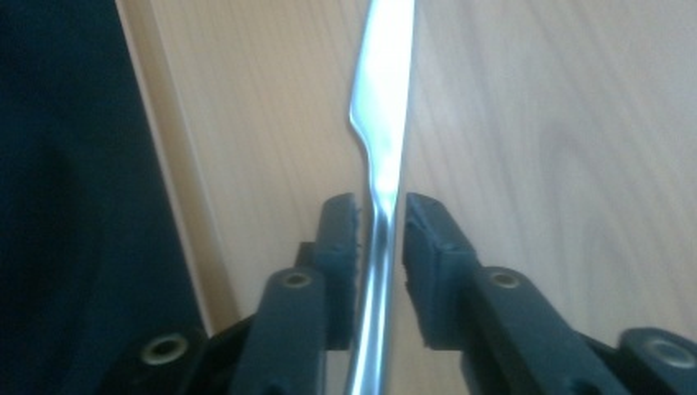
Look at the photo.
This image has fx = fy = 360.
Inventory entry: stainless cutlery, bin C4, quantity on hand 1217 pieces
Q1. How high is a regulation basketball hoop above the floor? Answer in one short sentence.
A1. A regulation basketball hoop is 10 feet, or about 3.05 metres, above the floor.

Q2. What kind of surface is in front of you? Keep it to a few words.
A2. A light wood-grain surface

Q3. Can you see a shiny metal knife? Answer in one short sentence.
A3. Yes, I can see a shiny metal knife.

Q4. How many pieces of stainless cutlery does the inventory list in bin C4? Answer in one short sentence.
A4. The inventory lists 1217 pieces in bin C4.

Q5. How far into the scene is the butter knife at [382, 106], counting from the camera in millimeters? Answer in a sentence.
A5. That's 125mm.

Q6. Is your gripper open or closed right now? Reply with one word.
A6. Open

